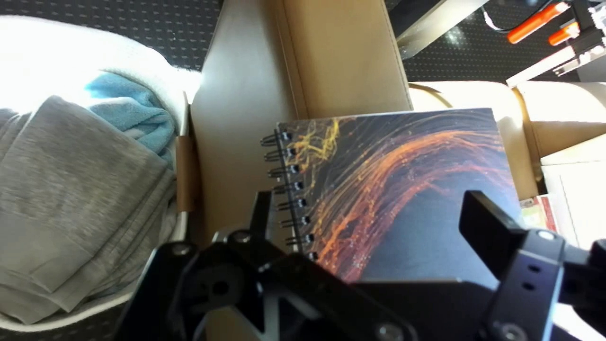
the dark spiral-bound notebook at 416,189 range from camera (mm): 190
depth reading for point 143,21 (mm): 886
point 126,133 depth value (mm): 564
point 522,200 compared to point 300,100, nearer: point 300,100
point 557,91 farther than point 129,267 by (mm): 341
